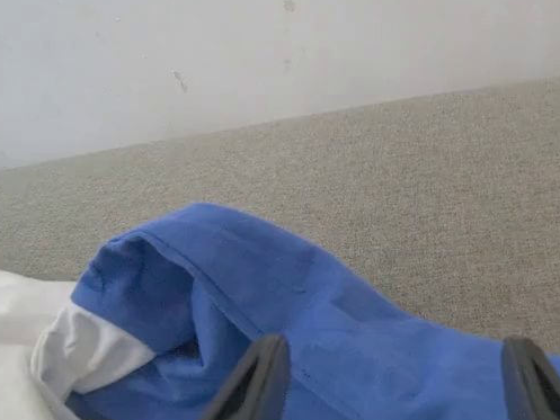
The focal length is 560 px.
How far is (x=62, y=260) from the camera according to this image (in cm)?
33.4

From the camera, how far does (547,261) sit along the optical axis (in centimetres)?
22.5

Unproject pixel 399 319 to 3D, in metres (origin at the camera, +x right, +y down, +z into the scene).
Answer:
(0.040, 0.037, 0.185)

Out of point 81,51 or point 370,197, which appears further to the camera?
point 81,51

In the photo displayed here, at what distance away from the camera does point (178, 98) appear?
1.925 ft

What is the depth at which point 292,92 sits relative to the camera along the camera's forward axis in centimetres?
55.8

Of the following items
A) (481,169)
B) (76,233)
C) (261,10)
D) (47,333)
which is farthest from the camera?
(261,10)

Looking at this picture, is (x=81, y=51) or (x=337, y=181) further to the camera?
(x=81, y=51)

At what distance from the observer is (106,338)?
0.665ft

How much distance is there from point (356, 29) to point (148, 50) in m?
0.192

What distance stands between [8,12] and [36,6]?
2.8cm

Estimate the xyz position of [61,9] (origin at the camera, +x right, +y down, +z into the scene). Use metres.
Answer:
(-0.186, -0.172, 0.554)

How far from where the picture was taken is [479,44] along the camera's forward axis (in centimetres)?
49.0

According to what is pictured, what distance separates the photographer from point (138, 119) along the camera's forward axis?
2.005 feet

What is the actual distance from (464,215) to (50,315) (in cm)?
18.5

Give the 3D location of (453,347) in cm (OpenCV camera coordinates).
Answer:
(5.4, 4.4, 16.8)

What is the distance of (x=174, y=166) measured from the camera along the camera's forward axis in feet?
1.333

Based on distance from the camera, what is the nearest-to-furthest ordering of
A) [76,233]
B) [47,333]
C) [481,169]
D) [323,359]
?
[323,359] < [47,333] < [481,169] < [76,233]

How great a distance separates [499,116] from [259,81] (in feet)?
0.891

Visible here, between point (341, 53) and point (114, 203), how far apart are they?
255mm

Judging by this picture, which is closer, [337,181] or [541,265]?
[541,265]

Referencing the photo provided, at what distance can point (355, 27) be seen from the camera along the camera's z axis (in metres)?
0.507

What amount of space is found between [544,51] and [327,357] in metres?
0.426
